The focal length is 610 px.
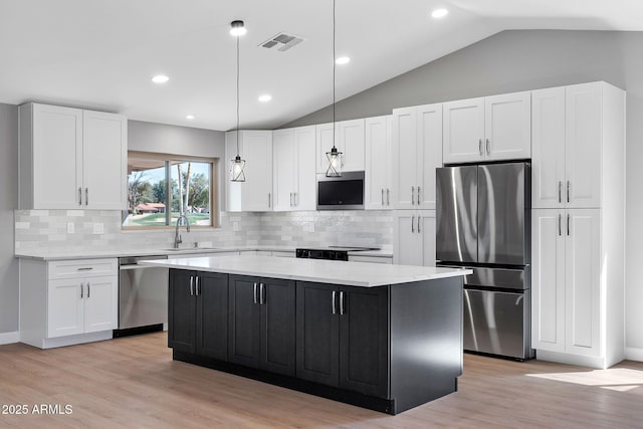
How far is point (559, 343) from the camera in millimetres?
5246

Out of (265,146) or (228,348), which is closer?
(228,348)

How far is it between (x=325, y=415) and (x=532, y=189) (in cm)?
283

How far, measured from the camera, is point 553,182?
5.29 m

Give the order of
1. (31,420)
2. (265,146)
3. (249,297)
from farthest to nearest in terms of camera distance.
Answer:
(265,146), (249,297), (31,420)

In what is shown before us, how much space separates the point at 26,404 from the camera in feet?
13.5

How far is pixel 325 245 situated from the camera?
25.3ft

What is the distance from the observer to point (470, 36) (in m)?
6.14

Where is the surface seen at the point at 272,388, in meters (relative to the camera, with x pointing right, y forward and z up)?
(-0.36, 4.50, -1.27)

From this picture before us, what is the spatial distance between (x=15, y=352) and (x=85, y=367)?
104 centimetres

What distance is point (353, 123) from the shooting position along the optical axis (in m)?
7.09

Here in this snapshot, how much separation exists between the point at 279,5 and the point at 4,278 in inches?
150

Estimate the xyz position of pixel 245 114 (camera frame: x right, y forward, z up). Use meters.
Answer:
(-0.93, 7.55, 1.23)

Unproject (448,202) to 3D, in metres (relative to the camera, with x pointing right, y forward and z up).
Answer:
(1.19, 5.74, 0.11)

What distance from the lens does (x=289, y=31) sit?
5.49 m

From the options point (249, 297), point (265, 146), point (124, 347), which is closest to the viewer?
point (249, 297)

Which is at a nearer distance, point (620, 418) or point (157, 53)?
point (620, 418)

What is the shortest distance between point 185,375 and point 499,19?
4.20 metres

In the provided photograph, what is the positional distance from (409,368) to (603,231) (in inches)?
87.0

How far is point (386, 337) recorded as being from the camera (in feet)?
12.6

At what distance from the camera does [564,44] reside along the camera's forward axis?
5.71m

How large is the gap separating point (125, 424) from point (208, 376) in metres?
1.20

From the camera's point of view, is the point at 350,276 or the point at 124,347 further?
the point at 124,347
